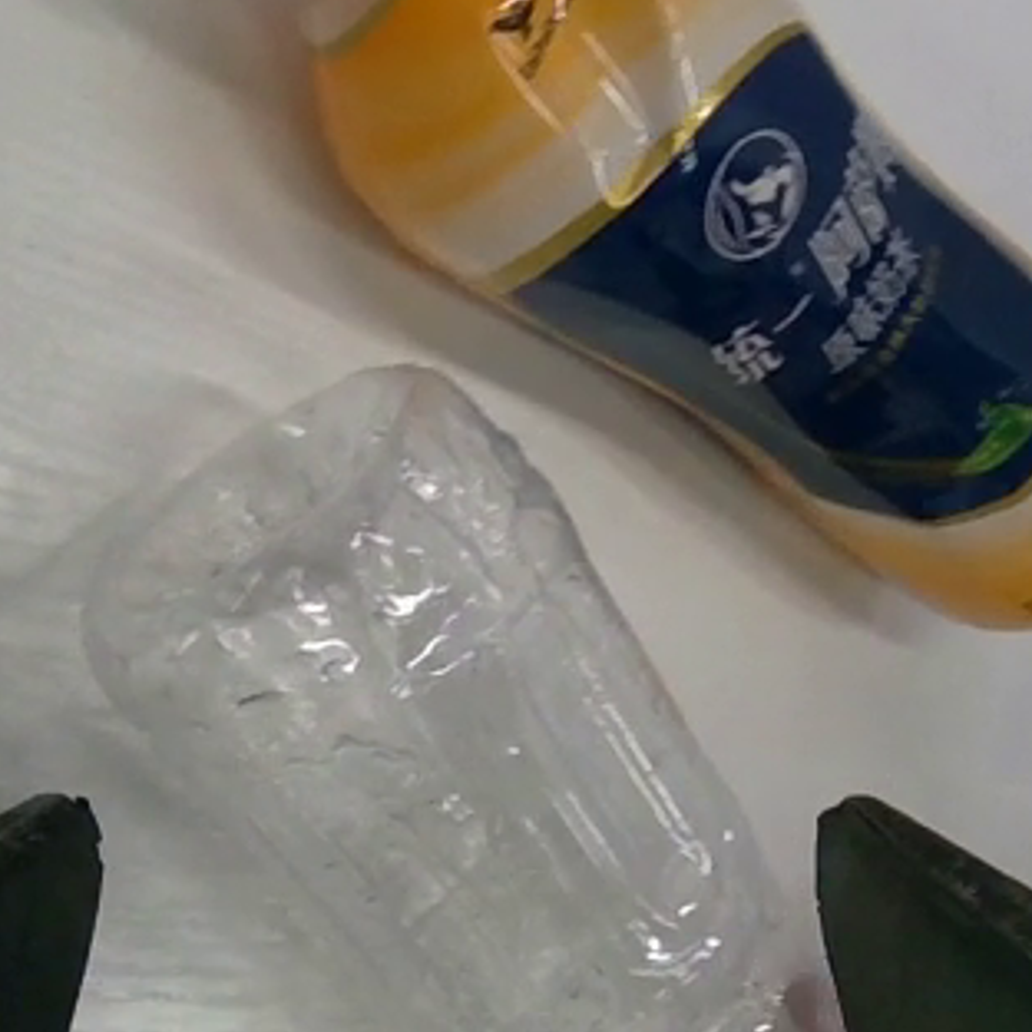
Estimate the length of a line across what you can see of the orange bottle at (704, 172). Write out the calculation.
Physical span ≈ 5.1 cm
Edge pixels: (538, 321), (826, 63)
Span in pixels = √((826 − 538)² + (321 − 63)²) = 387 px
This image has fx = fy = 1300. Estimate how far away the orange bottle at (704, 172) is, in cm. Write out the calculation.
Depth = focal length × physical span ÷ span in pixels = 1300 × 5.1 ÷ 387 = 17.1 cm
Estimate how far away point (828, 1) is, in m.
0.26
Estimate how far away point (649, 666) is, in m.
0.25
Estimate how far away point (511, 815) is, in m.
0.23
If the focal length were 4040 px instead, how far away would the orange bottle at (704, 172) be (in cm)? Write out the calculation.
Depth = focal length × physical span ÷ span in pixels = 4040 × 5.1 ÷ 387 = 53.2 cm
